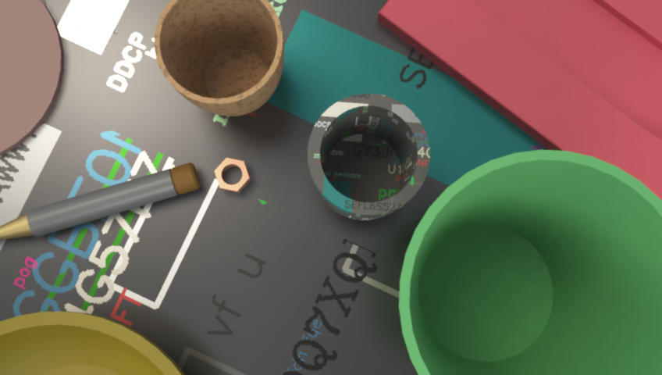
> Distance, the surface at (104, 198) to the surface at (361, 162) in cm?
10.6 cm
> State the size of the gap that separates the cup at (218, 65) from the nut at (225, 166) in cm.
1.8 cm
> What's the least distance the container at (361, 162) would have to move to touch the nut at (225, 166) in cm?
2.7 cm
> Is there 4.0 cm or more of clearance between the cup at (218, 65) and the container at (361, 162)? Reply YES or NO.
NO
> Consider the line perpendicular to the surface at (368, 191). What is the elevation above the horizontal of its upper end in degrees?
90 deg
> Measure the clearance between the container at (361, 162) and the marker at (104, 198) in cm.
4.8 cm
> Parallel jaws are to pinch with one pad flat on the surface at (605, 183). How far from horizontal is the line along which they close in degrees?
8 deg
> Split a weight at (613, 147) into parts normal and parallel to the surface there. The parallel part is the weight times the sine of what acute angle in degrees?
0 deg
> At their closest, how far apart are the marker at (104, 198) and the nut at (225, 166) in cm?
0.8 cm
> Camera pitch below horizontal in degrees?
83 deg
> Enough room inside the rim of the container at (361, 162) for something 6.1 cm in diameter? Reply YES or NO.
NO
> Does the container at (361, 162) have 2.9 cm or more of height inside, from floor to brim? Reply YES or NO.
YES
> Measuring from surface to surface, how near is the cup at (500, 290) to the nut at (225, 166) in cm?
7.6 cm
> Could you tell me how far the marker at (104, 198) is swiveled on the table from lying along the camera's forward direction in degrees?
73 deg
